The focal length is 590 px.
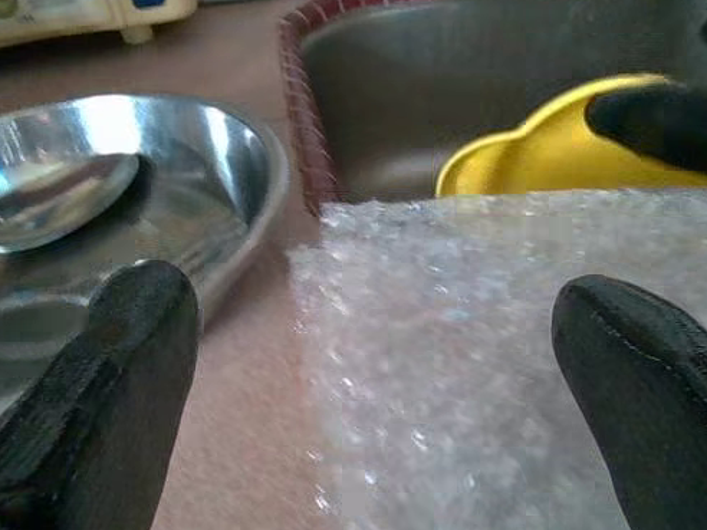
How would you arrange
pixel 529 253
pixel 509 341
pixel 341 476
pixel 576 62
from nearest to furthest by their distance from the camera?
pixel 341 476 → pixel 509 341 → pixel 529 253 → pixel 576 62

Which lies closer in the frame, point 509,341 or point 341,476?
point 341,476

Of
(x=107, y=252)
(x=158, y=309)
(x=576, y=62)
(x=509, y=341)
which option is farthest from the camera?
(x=576, y=62)

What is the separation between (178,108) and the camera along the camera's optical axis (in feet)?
0.755

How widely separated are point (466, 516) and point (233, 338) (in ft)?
0.283

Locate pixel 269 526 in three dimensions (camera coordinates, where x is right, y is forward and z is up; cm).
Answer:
(-1.8, 12.1, -5.6)

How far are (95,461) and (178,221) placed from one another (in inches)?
6.49

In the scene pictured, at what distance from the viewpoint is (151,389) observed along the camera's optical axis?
77 mm

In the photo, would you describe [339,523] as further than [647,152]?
No

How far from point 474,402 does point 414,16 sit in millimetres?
381

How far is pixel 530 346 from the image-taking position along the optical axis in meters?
0.126

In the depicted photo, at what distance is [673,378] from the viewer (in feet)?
0.228

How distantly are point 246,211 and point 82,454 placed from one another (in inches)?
5.94

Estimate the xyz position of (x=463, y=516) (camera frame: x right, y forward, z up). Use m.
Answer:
(0.019, 0.100, -0.044)

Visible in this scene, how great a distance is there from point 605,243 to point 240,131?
0.131 meters

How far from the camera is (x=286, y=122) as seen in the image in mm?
276

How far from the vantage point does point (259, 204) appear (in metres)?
0.190

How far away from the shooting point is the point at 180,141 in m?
0.234

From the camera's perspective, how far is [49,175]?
226 millimetres

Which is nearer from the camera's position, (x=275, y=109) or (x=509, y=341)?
(x=509, y=341)

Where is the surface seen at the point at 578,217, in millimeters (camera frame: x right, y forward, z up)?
(60, 155, 13)

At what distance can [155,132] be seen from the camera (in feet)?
0.776

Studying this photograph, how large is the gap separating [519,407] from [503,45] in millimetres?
403
